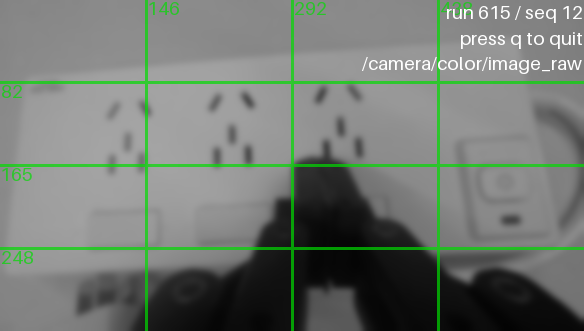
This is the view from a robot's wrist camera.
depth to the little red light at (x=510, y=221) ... 10.8 cm
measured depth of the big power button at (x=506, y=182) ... 11.0 cm
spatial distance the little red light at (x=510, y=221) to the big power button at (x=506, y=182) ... 1.4 cm
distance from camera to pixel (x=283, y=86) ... 12.5 cm
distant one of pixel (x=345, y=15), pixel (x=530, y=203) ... Pixel (x=345, y=15)
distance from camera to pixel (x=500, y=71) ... 12.0 cm
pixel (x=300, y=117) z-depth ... 12.1 cm
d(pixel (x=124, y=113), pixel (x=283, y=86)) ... 6.8 cm
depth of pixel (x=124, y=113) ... 12.7 cm
